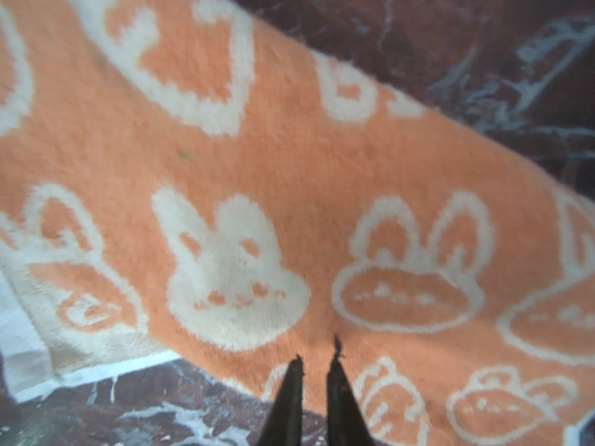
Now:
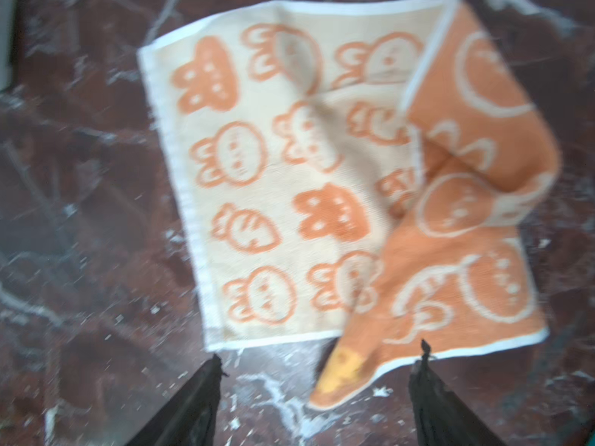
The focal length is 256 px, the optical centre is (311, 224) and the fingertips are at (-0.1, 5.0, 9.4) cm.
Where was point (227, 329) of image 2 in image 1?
[63, 348]
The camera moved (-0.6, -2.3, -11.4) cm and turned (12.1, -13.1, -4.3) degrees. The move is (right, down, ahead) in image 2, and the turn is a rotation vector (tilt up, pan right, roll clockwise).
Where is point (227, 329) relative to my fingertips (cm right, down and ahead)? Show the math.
In image 1: (63, 348)
Lens distortion: small
Corrected for the turn = (63, 348) rotated by (-12.1, 13.1, 4.3) degrees = (128, 376)
Shift in x = 128 - 227 = -99 px
Pixels from centre = 128 - 311 = -183 px
Depth = (focal length * move right - pixels from centre * move ahead) / shift = (256 * (-0.6) - (-183) * (-11.4)) / (-99) = (-153.6 - 2086.2) / (-99) = -2239.8 / (-99) = 22.6 cm
Right of the camera: about -7.4 cm
Down from the camera: about 8.6 cm
Offset = (right, down, depth) - fingertips = (-7.4, 8.6, 22.6) - (-0.1, 5.0, 9.4) = (-7.3, 3.6, 13.2) cm
Would the fingertips close on that exact spot? no
